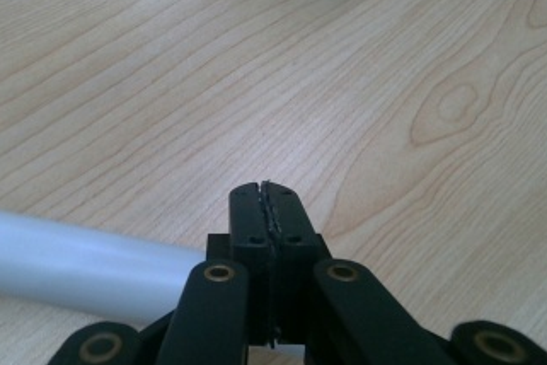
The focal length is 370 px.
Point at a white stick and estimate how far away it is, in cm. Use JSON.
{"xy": [111, 275], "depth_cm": 9.6}
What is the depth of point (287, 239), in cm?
8.0
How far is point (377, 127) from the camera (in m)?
0.15
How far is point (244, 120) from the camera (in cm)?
15.0
